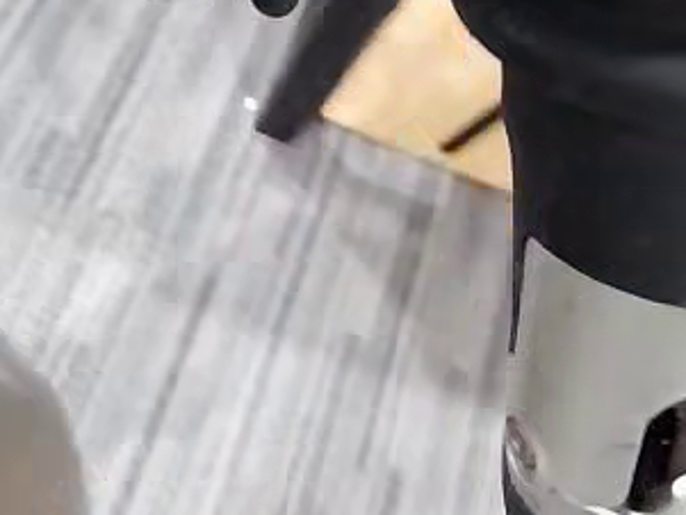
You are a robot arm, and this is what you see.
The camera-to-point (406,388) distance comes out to 63.8 centimeters.
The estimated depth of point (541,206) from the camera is 8.1 centimeters.
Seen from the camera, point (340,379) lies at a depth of 62.5 centimeters.
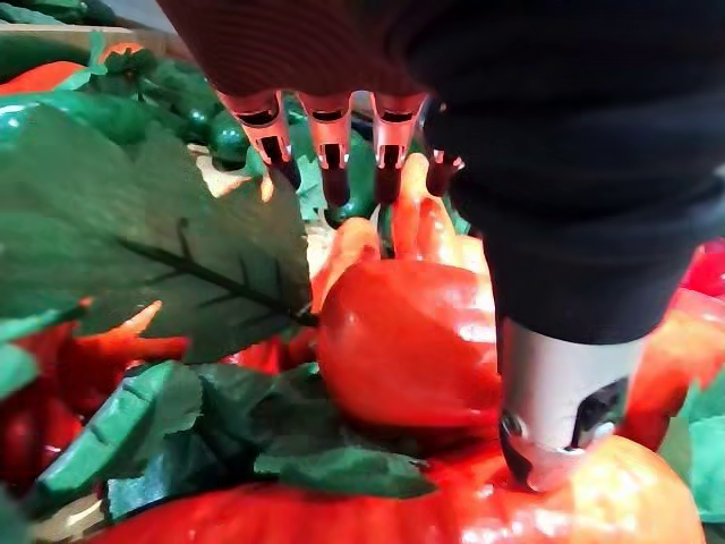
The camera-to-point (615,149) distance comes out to 4.3 centimeters.
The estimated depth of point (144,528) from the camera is 8.1 centimeters.
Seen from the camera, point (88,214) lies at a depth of 9.2 centimeters.
